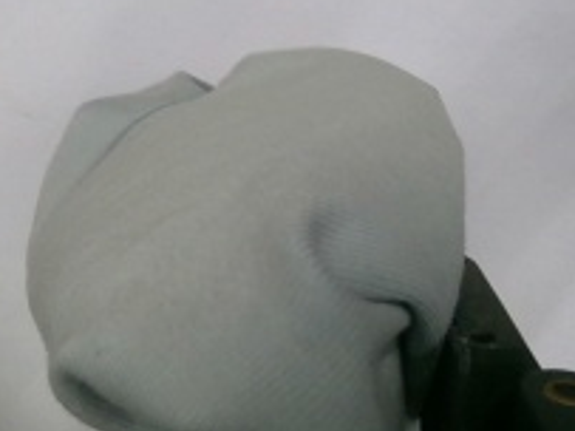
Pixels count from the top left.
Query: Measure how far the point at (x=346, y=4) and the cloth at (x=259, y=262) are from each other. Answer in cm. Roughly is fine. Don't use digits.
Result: thirty-six centimetres
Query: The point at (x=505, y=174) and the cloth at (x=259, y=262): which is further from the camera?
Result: the point at (x=505, y=174)
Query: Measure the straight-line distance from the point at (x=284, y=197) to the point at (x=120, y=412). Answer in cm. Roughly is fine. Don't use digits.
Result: three centimetres
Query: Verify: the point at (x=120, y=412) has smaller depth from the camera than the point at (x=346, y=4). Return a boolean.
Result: true
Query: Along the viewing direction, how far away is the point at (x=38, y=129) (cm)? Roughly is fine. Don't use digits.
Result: thirty-nine centimetres
